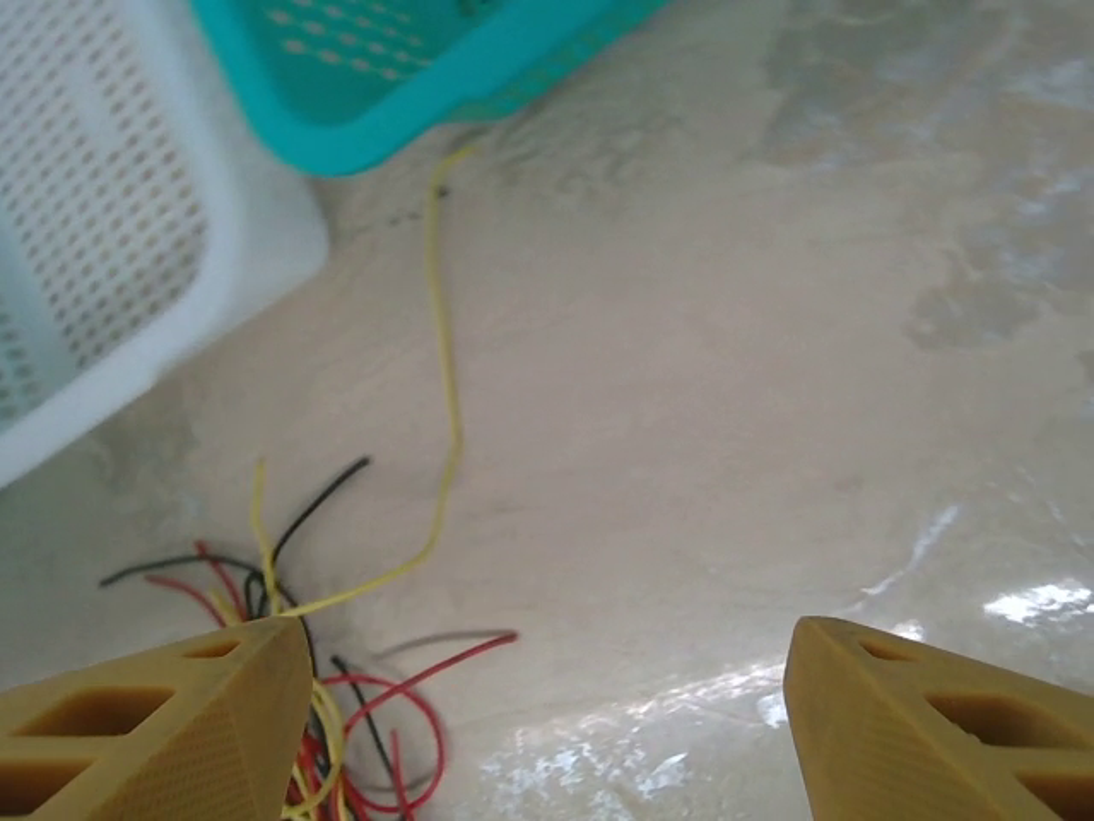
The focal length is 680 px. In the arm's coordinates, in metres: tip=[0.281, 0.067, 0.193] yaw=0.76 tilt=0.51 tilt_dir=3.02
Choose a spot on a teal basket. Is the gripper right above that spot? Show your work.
Teal basket: pixel (339, 81)
Going straight down, the gripper lands at: (706, 455)
Gap right in the picture ≈ -0.105 m
Gap up in the picture ≈ 0.126 m
Picture right, in the arm's axes = (cos(yaw), sin(yaw)) = (cos(0.76), sin(0.76)) = (0.725, 0.689)
Picture up, in the arm's axes = (-sin(yaw), cos(yaw)) = (-0.689, 0.725)
Move = gap right · picture right + gap up · picture up = -0.105 · (0.725, 0.689) + 0.126 · (-0.689, 0.725) = (-0.163, 0.019) m
New position = tip + move = (0.281, 0.067) + (-0.163, 0.019) = (0.118, 0.086) m
Length of the move = √((-0.163)² + 0.019²) = 0.164 m
Lined up (within 0.02 m)? 0.164 ≥ 0.02, so no
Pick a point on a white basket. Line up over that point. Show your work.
White basket: pixel (154, 230)
Going straight down, the gripper lands at: (706, 455)
Gap right in the picture ≈ -0.269 m
Gap up in the picture ≈ 0.103 m
Picture right, in the arm's axes = (cos(yaw), sin(yaw)) = (cos(0.76), sin(0.76)) = (0.725, 0.689)
Picture up, in the arm's axes = (-sin(yaw), cos(yaw)) = (-0.689, 0.725)
Move = gap right · picture right + gap up · picture up = -0.269 · (0.725, 0.689) + 0.103 · (-0.689, 0.725) = (-0.266, -0.111) m
New position = tip + move = (0.281, 0.067) + (-0.266, -0.111) = (0.015, -0.044) m
Length of the move = √((-0.266)² + (-0.111)²) = 0.288 m
Lined up already (within 0.02 m)? 0.288 ≥ 0.02, so no
